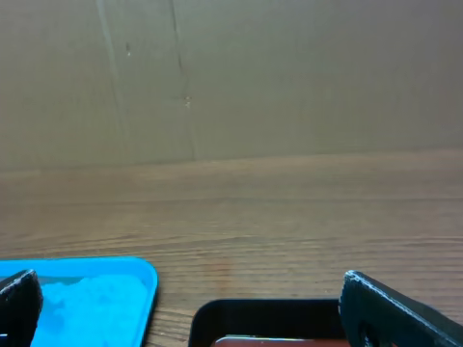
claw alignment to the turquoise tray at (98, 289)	left by 105mm, then down by 199mm
